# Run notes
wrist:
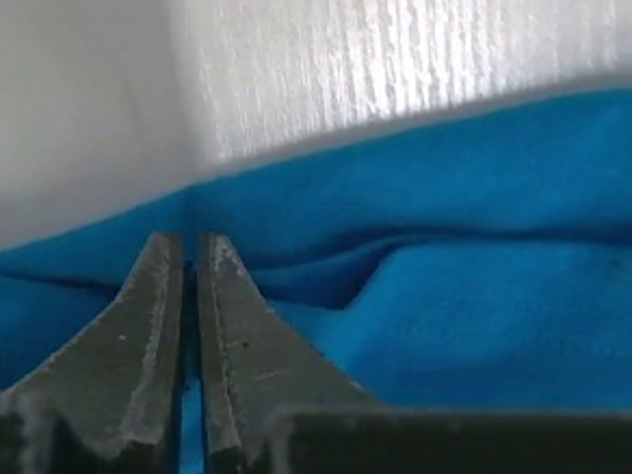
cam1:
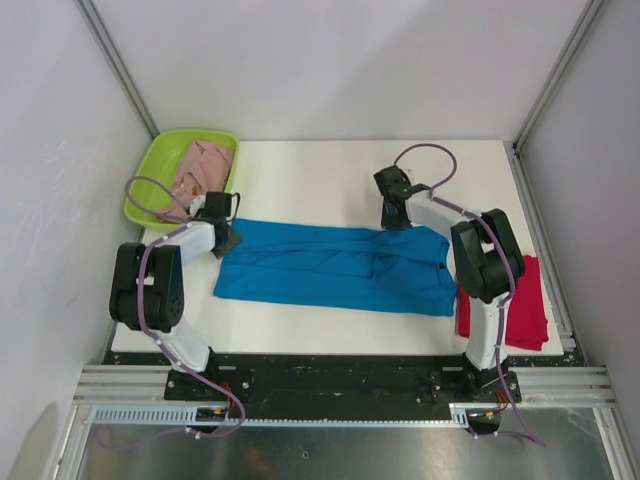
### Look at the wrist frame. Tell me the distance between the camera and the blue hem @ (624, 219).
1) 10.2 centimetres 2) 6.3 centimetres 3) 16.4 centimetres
3

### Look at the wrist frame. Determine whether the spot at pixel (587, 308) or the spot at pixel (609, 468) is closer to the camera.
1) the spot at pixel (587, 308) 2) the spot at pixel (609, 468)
2

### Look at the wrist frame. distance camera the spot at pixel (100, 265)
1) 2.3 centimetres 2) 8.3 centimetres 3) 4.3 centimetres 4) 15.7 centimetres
4

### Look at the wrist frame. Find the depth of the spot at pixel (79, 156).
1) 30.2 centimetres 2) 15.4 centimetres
2

